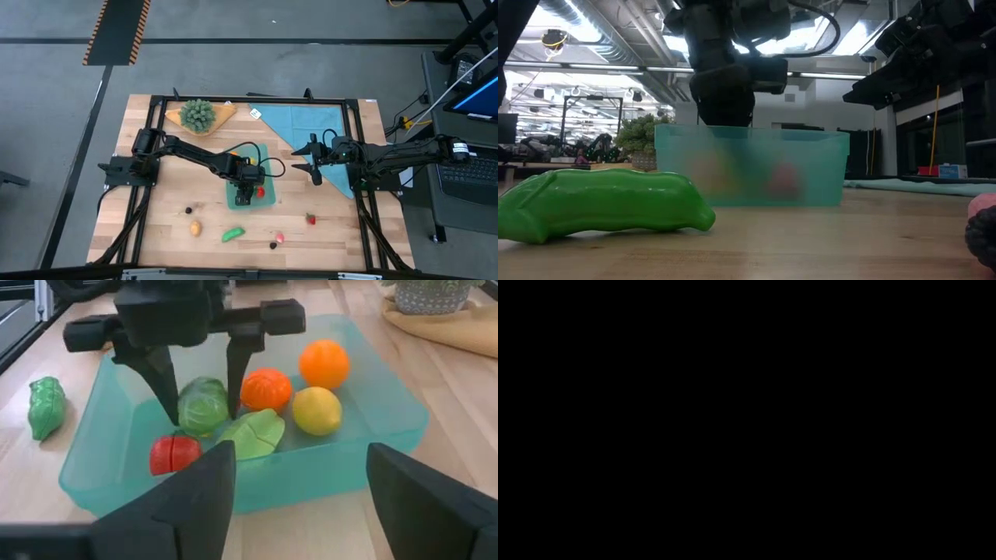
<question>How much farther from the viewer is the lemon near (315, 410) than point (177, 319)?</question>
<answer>Seen from the camera, the lemon near (315, 410) lies further off than point (177, 319) by about 9.8 cm.</answer>
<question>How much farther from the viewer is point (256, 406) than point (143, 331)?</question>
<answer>Seen from the camera, point (256, 406) lies further off than point (143, 331) by about 13.1 cm.</answer>
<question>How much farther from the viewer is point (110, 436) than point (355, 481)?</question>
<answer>Seen from the camera, point (110, 436) lies further off than point (355, 481) by about 4.7 cm.</answer>
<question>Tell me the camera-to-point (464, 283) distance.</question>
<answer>The z-distance from the camera to point (464, 283) is 37.1 cm.</answer>
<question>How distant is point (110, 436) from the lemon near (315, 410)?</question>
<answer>Straight-line distance, the lemon near (315, 410) to point (110, 436): 18.0 cm.</answer>
